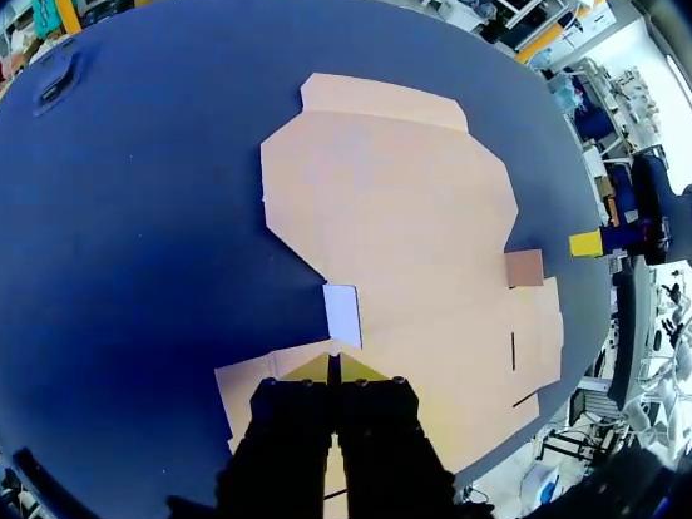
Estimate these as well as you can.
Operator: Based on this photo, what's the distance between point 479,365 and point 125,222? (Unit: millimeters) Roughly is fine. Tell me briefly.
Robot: Going straight from point 479,365 to point 125,222 covers 315 mm.
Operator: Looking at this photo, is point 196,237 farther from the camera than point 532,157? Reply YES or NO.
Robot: NO
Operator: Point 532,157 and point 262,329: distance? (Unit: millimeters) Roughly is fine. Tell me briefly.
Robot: Measured point to point, point 532,157 and point 262,329 are 409 mm apart.
